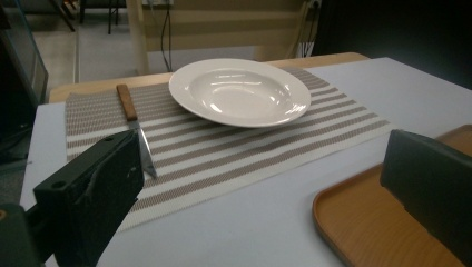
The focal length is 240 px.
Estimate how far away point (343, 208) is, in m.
0.24
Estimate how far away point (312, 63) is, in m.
0.64
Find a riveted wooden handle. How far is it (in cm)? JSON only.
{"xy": [121, 87], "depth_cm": 37.0}
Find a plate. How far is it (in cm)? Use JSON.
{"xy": [238, 91], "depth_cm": 40.4}
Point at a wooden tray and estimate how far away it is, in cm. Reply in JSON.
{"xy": [375, 236], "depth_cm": 22.0}
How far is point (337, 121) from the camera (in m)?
0.38
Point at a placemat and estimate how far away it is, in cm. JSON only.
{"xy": [214, 157], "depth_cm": 28.4}
